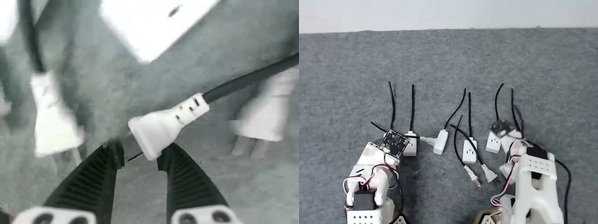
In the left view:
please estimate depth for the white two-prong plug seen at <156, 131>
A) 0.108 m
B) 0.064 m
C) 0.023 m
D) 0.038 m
A
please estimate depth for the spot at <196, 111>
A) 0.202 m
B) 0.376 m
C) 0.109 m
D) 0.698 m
C
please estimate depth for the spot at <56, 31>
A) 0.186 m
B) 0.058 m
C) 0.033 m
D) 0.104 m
D
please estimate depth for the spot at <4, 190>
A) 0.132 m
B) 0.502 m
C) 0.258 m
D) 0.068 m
A
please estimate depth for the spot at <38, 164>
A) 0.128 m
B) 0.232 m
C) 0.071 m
A
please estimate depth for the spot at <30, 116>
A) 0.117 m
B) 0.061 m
A
